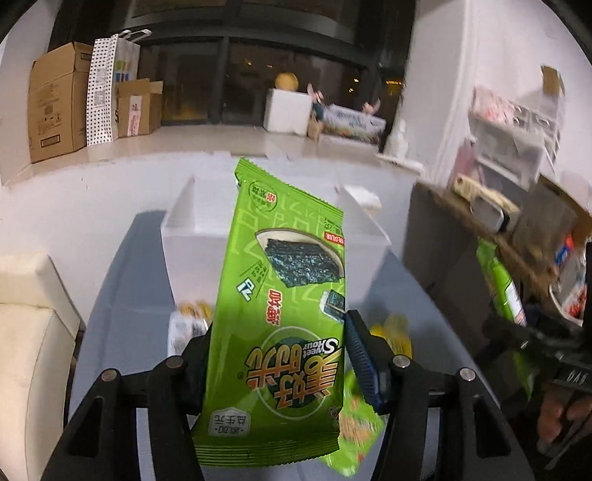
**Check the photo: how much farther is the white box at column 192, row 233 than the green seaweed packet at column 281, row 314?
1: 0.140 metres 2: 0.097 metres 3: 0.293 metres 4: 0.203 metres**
1

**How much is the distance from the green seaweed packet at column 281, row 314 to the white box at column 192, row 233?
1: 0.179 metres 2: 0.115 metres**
1

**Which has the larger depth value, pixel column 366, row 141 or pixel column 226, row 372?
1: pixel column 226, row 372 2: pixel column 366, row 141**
2

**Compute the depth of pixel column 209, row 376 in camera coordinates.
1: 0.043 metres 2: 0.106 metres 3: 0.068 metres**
3

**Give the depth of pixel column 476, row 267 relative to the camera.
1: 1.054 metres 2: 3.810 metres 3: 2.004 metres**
1

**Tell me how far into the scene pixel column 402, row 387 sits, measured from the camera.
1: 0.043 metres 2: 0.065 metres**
2

